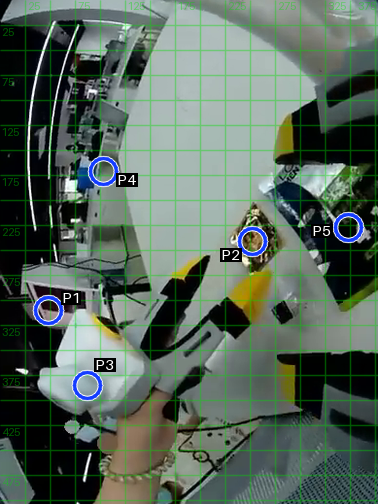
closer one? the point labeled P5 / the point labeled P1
the point labeled P5

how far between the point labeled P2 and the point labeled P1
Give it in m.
0.699 meters

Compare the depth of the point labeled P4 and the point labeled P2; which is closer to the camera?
the point labeled P2

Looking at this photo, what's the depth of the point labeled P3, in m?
0.095 meters

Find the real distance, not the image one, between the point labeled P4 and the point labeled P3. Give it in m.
2.702 meters

